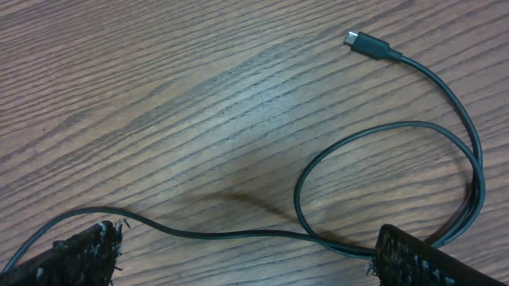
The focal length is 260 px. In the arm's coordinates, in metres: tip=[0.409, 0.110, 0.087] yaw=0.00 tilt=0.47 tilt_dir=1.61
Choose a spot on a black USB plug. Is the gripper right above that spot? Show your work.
Black USB plug: at (370, 46)
Spot straight below the gripper: (254, 194)
Offset right in the picture ≈ 0.082 m
Offset up in the picture ≈ 0.107 m
Picture right, in the arm's axes = (cos(yaw), sin(yaw)) = (cos(0.00), sin(0.00)) = (1.000, 0.000)
Picture up, in the arm's axes = (-sin(yaw), cos(yaw)) = (0.000, 1.000)
Move = offset right * picture right + offset up * picture up = 0.082 * (1.000, 0.000) + 0.107 * (0.000, 1.000) = (0.082, 0.107) m
Goal = tip + move = (0.409, 0.110) + (0.082, 0.107) = (0.491, 0.217) m
Length of the move = sqrt(0.082^2 + 0.107^2) = 0.135 m
Lined up (within 0.02 m)? 0.135 >= 0.02, so no
